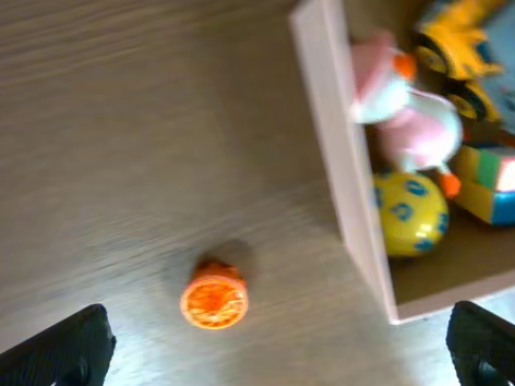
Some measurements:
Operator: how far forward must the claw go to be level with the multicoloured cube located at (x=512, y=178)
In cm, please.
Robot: 15 centimeters
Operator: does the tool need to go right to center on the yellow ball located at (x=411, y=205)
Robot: yes
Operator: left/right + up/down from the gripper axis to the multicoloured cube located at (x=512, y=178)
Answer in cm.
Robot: right 16 centimeters, down 2 centimeters
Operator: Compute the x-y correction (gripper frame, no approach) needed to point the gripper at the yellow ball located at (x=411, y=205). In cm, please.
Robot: right 8 centimeters, down 4 centimeters
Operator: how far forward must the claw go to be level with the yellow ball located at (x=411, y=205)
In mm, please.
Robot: 136 millimeters
